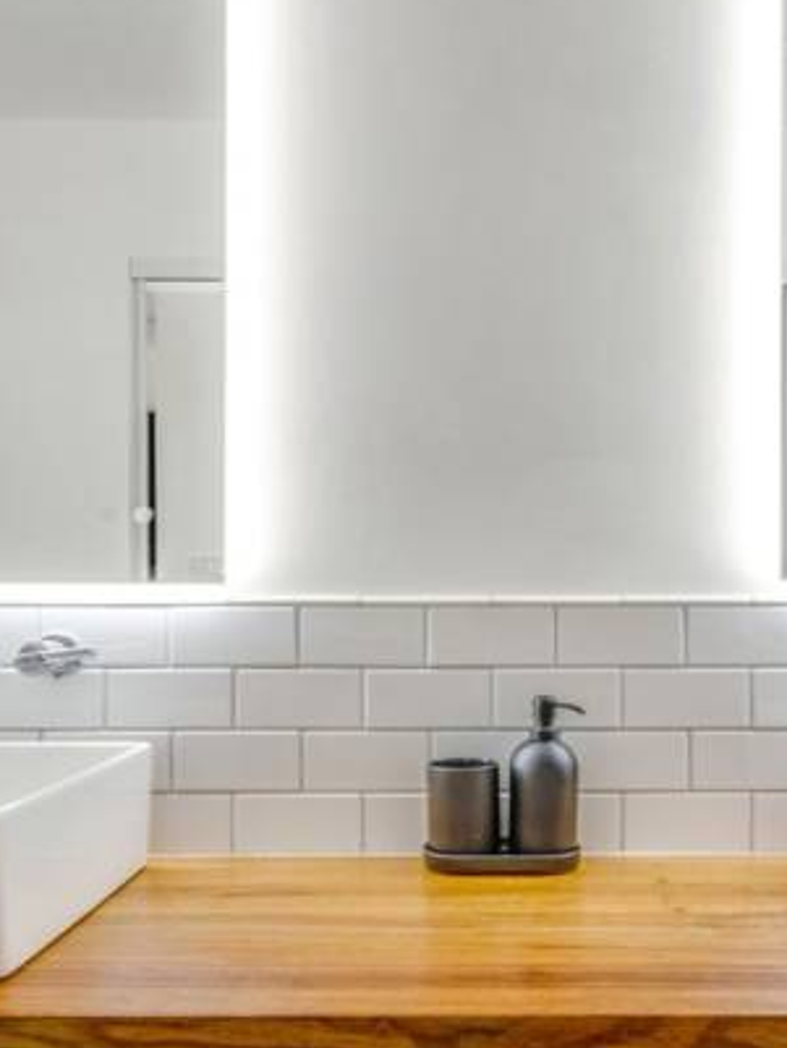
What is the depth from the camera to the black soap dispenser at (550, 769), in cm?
117.5
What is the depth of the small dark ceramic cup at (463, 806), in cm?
117.8
